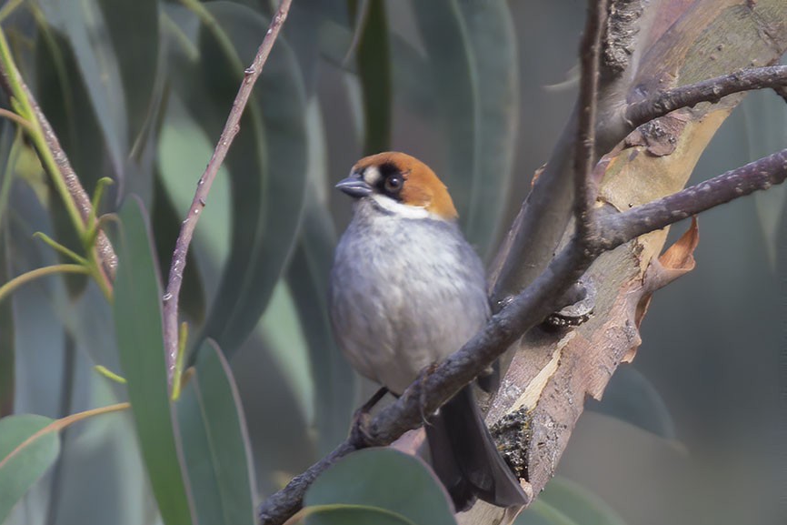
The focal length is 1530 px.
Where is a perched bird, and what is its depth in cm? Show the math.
Position in the image: (417, 311)
Endpoints: (371, 156), (474, 499)
Size in pixels = sqrt((474 - 371)**2 + (499 - 156)**2) = 358 px
Actual size ~ 16.3 cm
Depth = focal length * actual size / size in pixels = 1530 * 16.3 / 358 = 69.7 cm
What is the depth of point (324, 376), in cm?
79.3
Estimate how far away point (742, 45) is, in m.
0.677
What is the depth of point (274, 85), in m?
0.766
